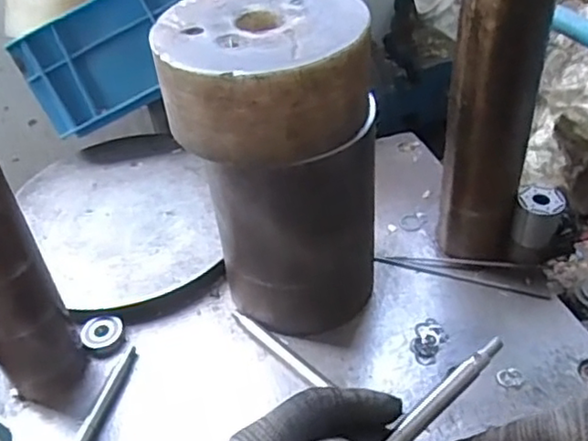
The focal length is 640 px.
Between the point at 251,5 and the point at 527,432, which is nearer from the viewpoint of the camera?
the point at 527,432

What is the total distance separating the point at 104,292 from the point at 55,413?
0.360ft

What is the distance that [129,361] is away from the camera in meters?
0.53

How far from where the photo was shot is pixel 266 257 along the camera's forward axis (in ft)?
1.61

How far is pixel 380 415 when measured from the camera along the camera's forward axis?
350 millimetres

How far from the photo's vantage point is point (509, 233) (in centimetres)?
56.9

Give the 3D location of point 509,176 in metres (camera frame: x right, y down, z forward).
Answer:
(0.179, -0.036, 0.534)

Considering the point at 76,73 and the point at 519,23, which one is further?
the point at 76,73

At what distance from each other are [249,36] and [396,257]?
0.28m

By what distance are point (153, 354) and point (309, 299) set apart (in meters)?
0.14

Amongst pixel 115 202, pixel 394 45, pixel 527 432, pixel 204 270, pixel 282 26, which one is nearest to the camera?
pixel 527 432

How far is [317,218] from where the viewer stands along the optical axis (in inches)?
17.88

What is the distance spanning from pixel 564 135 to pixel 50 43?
576 mm

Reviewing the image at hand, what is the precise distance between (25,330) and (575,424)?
370 mm

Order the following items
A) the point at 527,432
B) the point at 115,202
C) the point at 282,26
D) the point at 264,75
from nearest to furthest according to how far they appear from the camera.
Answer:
the point at 527,432, the point at 264,75, the point at 282,26, the point at 115,202

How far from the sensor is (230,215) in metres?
0.49

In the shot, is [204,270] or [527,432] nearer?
[527,432]

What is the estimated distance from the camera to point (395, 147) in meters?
0.73

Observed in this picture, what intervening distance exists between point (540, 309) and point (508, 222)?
7.8 cm

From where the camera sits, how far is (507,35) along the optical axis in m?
0.45

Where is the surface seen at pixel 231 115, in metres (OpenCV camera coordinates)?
(-0.039, -0.065, 0.396)

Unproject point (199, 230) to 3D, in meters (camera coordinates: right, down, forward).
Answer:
(-0.093, 0.010, 0.624)

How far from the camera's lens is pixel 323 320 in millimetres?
542
